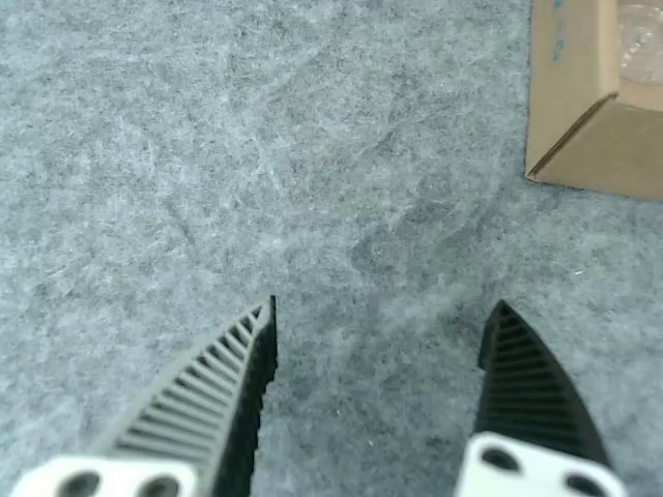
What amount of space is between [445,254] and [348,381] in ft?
0.18

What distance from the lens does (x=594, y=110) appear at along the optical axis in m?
0.13

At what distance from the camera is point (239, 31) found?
19.4 centimetres

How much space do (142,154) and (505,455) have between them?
158mm

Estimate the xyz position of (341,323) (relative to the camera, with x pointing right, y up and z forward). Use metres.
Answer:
(0.003, -0.024, 0.156)

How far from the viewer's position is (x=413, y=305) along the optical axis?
0.16 m

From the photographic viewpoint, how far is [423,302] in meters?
0.16

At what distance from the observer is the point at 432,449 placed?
0.14 meters

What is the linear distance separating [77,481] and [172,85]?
15.5 centimetres

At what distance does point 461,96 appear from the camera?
18.2cm

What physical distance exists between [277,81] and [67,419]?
0.14m

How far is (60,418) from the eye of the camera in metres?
0.15

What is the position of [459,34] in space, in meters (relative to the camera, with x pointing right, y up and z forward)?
(0.052, 0.089, 0.191)

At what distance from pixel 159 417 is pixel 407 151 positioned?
0.13 metres

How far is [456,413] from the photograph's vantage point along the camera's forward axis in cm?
14.7

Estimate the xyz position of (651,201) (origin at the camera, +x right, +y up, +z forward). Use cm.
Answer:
(11.5, 1.9, 16.9)

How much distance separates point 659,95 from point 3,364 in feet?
0.71

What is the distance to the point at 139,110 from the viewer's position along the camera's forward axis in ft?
0.60
